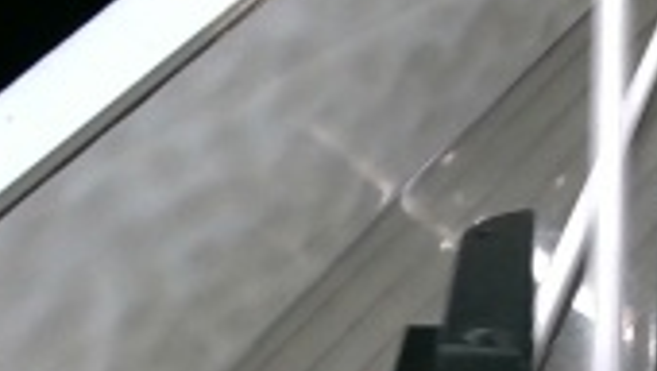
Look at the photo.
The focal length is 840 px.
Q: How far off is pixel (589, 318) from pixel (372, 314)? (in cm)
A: 5.2cm.
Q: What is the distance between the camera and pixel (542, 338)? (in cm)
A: 18.0cm.
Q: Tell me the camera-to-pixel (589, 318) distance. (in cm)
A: 18.0cm.
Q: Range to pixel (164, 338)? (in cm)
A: 19.2cm.
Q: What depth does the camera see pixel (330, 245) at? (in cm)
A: 21.0cm.
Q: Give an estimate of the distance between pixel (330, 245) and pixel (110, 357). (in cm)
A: 5.6cm.
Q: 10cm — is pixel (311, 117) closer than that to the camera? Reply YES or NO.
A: NO.
